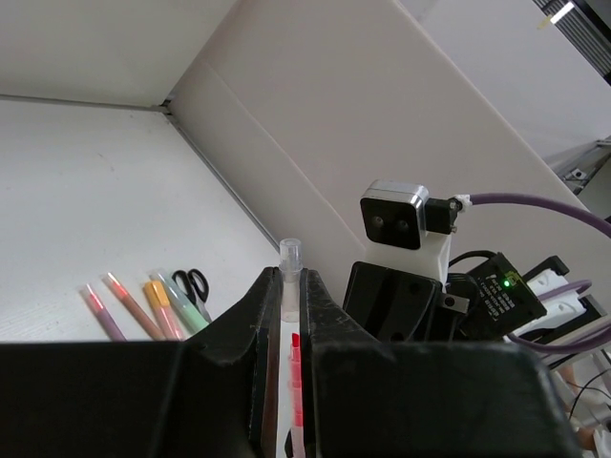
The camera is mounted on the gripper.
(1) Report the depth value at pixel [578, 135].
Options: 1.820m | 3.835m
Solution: 1.820m
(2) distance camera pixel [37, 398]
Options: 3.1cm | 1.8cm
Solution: 3.1cm
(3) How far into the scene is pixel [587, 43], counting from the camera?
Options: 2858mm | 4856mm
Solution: 2858mm
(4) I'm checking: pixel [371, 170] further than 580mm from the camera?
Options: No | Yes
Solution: Yes
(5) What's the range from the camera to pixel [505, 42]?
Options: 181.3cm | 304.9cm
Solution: 181.3cm
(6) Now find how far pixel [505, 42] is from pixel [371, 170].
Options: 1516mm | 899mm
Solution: 1516mm
